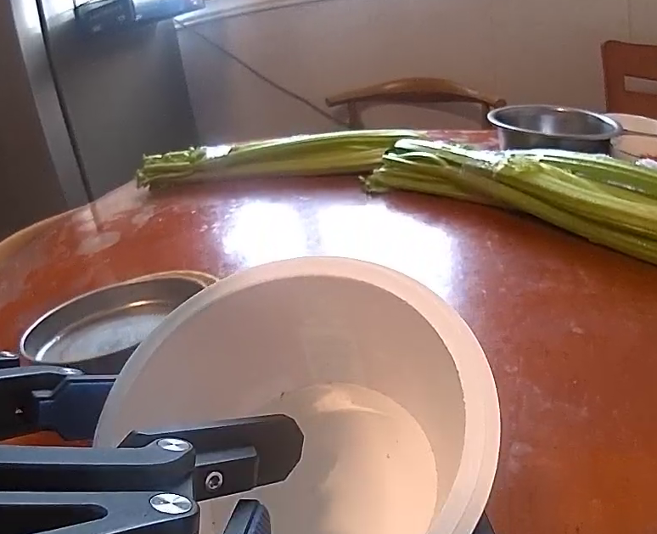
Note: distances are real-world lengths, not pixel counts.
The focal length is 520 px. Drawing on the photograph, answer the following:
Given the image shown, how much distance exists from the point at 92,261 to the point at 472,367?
1.742ft

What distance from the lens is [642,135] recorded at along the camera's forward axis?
0.551 metres

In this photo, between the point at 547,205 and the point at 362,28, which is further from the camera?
the point at 362,28

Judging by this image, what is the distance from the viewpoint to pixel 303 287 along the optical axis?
0.501 feet

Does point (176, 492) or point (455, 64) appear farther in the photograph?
point (455, 64)

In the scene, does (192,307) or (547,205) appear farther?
(547,205)

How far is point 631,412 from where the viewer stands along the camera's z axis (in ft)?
0.848

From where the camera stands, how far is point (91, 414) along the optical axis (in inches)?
5.44

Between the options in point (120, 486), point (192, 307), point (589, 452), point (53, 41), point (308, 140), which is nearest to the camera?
point (120, 486)

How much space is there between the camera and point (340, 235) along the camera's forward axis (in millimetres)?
504

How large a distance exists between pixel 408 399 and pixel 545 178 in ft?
1.215

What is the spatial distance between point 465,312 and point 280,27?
4.224 feet

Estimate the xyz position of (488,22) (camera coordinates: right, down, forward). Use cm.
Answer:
(41.3, -68.9, 128.1)

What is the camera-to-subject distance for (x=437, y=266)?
1.410 ft

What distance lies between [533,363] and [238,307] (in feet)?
0.727

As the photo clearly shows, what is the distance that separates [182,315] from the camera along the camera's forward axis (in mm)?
154

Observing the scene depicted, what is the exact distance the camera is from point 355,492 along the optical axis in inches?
5.75

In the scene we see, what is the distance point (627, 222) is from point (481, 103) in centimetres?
97.5

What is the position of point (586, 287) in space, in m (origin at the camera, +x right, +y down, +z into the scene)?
(0.200, 0.009, 0.375)

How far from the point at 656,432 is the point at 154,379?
260 millimetres

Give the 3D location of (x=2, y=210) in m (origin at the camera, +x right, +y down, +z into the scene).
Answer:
(-0.761, -0.170, 1.059)

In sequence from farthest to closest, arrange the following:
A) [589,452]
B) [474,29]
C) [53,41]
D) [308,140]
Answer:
[474,29]
[53,41]
[308,140]
[589,452]

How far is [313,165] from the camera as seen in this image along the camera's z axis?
0.659m
